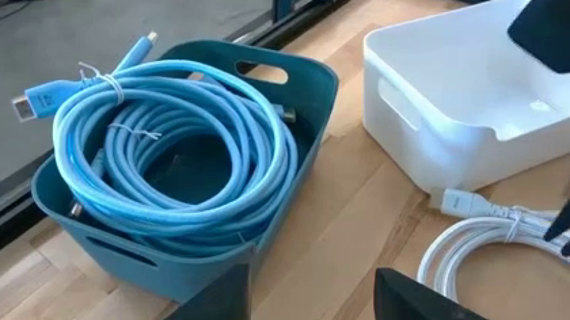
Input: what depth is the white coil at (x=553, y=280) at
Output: approximately 30.2 cm
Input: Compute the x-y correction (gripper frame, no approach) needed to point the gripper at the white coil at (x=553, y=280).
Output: 18.4 cm to the right, 9.5 cm down
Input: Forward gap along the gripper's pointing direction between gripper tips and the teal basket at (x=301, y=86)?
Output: approximately 27.3 cm
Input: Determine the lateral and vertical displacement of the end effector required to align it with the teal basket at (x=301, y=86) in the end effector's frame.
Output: 1.3 cm to the right, 2.6 cm up
